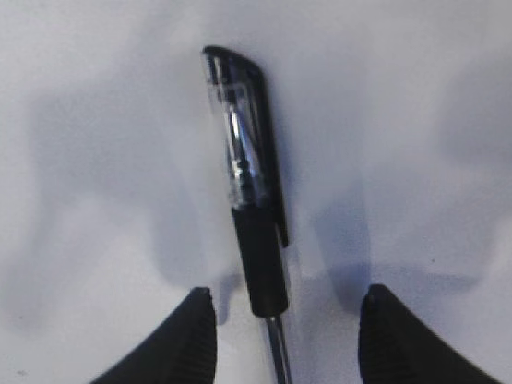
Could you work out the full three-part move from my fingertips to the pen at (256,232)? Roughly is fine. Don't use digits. One centimetre left / two centimetres up / zero centimetres forward
